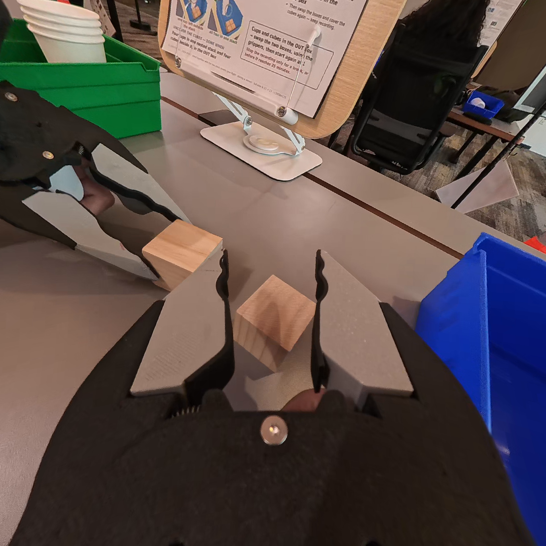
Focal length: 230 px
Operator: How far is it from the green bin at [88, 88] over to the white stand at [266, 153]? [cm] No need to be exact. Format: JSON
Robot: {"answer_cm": 28}
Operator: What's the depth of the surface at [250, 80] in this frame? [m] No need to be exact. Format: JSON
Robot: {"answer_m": 0.32}
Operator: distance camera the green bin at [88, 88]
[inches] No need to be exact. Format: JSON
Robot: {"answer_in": 12}
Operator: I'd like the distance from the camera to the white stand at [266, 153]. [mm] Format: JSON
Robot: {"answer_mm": 453}
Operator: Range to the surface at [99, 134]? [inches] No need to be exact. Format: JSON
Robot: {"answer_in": 8}
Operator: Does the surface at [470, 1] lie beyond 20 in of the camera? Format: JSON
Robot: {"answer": true}
